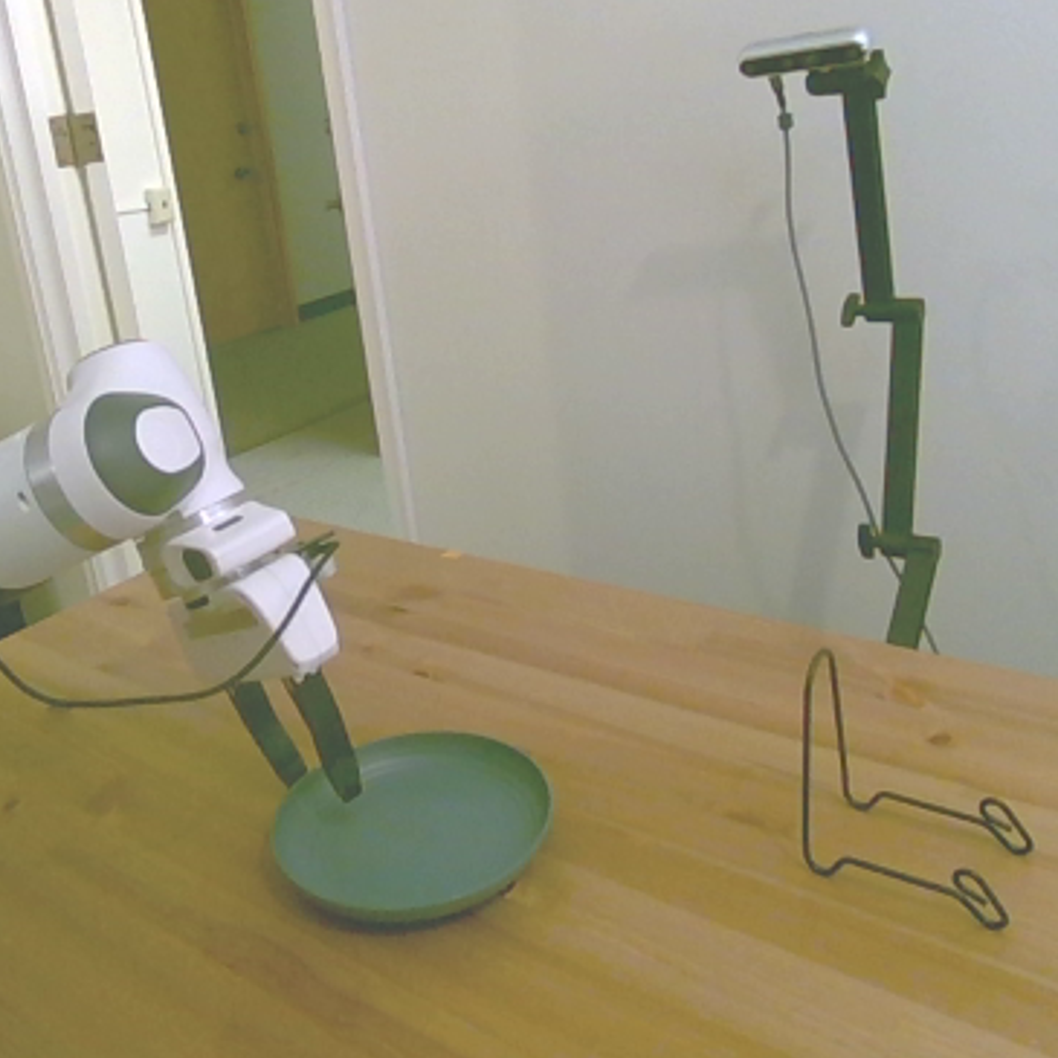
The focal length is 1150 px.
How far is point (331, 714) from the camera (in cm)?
78.6
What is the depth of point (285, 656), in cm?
74.7
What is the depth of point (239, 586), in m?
0.747
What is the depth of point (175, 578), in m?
0.786
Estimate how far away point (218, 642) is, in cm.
83.1
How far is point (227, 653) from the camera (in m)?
0.826
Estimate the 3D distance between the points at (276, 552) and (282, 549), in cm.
0.5
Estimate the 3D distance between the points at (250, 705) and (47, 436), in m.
0.275
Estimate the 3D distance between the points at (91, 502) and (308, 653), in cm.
16.9
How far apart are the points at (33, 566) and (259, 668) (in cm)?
16.8
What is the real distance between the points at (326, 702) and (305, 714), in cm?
1.6
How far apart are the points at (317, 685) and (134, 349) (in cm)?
26.2
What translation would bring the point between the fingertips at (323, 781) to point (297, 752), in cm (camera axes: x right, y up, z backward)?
-2.3, 0.9, -3.7
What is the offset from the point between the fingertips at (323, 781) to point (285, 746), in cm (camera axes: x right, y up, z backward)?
-3.2, 1.5, -3.4
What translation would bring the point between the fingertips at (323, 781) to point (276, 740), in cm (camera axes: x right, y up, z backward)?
-3.8, 2.0, -3.1
